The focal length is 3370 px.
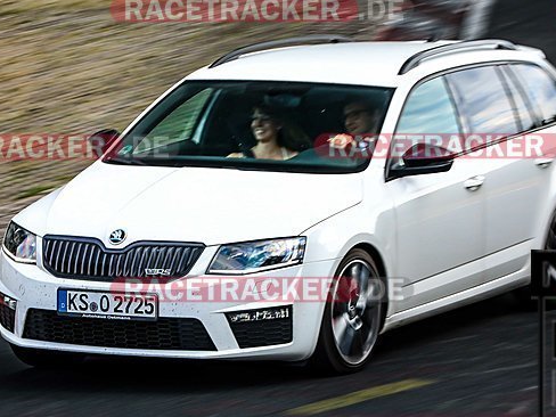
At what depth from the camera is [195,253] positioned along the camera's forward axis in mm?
15899

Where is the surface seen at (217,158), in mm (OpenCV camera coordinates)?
(-322, -262, 17793)

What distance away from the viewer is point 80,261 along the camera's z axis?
53.4 feet

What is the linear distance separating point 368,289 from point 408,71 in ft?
6.37

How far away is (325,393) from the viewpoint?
15.9 metres

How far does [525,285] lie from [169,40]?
17069mm

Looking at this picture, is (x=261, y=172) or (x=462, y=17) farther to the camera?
(x=462, y=17)

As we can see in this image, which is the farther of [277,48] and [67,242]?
[277,48]

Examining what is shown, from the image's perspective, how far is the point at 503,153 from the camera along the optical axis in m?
19.1

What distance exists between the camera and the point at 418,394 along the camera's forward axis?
15.8 metres

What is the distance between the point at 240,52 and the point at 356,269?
4.13 m

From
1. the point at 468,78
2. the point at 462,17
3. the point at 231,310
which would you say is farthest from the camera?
the point at 462,17

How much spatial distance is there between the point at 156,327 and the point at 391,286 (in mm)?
1729

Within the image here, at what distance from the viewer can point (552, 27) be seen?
34.7 metres

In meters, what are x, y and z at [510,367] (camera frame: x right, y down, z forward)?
(1.16, 0.79, 16.83)

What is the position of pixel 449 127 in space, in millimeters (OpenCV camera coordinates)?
(945, -449, 18566)

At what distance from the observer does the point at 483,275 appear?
18.7m

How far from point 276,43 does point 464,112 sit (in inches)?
89.0

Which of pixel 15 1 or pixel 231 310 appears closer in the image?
pixel 231 310

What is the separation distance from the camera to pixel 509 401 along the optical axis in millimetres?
15470

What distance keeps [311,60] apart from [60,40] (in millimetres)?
17625

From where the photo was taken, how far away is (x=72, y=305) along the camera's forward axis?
16155mm

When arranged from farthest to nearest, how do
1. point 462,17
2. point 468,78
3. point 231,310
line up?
point 462,17, point 468,78, point 231,310
